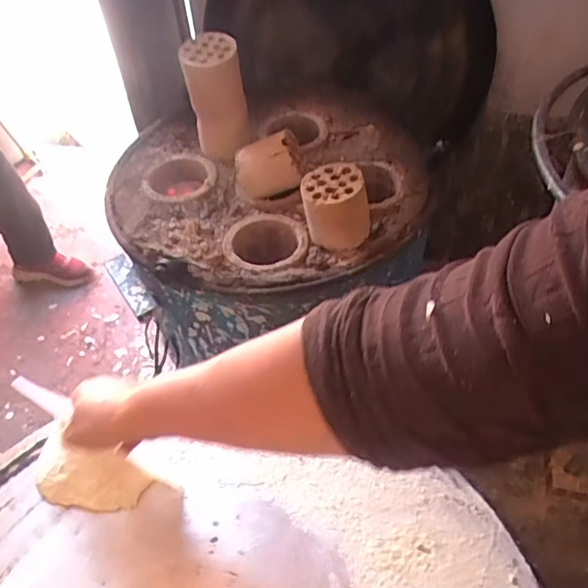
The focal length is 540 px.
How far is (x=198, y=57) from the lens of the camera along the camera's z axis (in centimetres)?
91.6

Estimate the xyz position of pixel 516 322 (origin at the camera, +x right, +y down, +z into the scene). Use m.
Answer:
(0.085, 0.011, 0.208)

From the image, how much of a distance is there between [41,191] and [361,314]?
256.4cm

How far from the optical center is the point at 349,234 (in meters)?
0.862

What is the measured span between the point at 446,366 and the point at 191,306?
26.20 inches

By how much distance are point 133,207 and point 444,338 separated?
82.0 cm

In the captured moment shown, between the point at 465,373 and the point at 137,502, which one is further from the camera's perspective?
the point at 137,502

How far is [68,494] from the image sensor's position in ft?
1.795

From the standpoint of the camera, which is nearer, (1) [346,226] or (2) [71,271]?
(1) [346,226]

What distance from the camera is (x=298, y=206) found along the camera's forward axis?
948 mm

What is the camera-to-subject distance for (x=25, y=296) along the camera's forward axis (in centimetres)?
177.0

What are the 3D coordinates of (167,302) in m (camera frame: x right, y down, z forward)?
(-0.212, 0.014, 0.902)

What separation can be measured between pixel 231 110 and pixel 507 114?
2.101ft

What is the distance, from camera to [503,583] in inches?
19.22

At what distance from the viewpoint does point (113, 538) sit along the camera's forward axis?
0.527 m

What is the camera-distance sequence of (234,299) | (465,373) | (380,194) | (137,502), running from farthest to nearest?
(380,194) → (234,299) → (137,502) → (465,373)

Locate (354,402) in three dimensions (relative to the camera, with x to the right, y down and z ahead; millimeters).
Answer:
(32, 57, 283)

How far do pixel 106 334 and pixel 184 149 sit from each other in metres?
0.815

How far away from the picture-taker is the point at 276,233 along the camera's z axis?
0.955 metres

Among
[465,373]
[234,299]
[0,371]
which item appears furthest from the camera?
[0,371]

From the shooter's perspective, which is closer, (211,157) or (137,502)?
(137,502)

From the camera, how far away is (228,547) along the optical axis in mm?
514

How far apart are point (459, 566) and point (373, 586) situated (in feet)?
0.273
